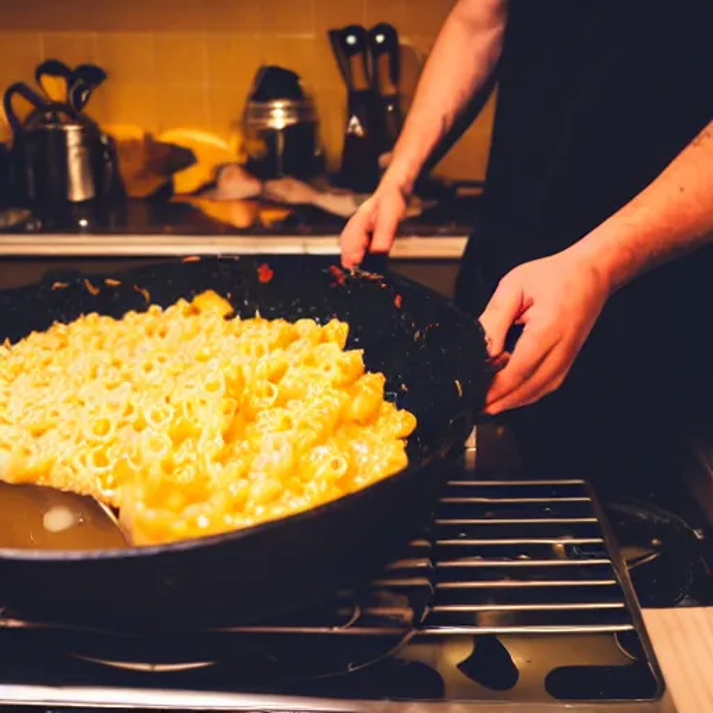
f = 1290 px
**Question:** The metal pot at (64,163): how much farther than the surface at (696,513)?
a: 0.37 m
b: 0.22 m
c: 0.61 m
d: 1.02 m
**Answer:** c

**Question:** In this image, is the surface at (508,612) over 0.9 m away from the camera?
a: No
b: Yes
**Answer:** b

**Question:** Please tell me the depth of the surface at (117,375) as seen from the camera.
a: 1.42 m
b: 0.96 m
c: 2.10 m
d: 0.65 m
**Answer:** a

**Question:** Report the point-to-point distance between the surface at (508,612) and the metal pot at (64,163).
a: 1.26 m
b: 0.60 m
c: 0.29 m
**Answer:** a

**Question:** What's the depth to the surface at (145,380)?
a: 1.41 m
b: 0.31 m
c: 0.67 m
**Answer:** a

